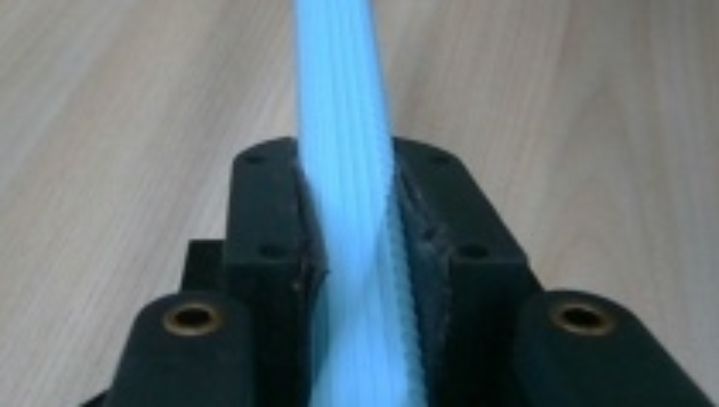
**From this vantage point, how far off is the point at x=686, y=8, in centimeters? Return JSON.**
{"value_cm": 21}

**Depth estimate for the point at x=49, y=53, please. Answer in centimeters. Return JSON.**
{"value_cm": 19}

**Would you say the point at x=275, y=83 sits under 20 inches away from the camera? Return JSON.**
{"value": true}

